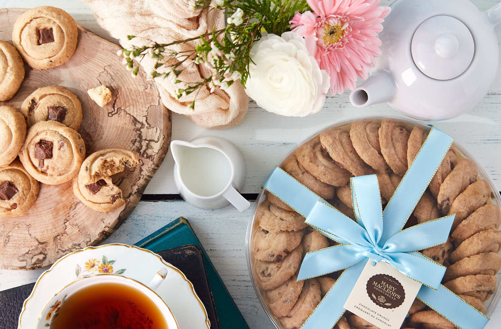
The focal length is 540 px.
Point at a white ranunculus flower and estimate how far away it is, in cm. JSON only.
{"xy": [285, 76], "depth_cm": 40.3}
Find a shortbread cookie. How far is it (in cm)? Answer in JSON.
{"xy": [52, 152], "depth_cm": 49.0}
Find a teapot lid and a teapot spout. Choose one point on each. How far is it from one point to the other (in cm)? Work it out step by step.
Teapot lid: at (442, 47), depth ≈ 39.1 cm
Teapot spout: at (374, 91), depth ≈ 41.6 cm
Offset across the image ≈ 5.2 cm
Depth offset = 41.6 − 39.1 = 2.5 cm
Straight-line distance = √(offset across the image² + depth offset²) = √(5.2² + 2.5²) = 5.8 cm
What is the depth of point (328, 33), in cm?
39.8
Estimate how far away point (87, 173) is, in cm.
48.8
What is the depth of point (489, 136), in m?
0.534
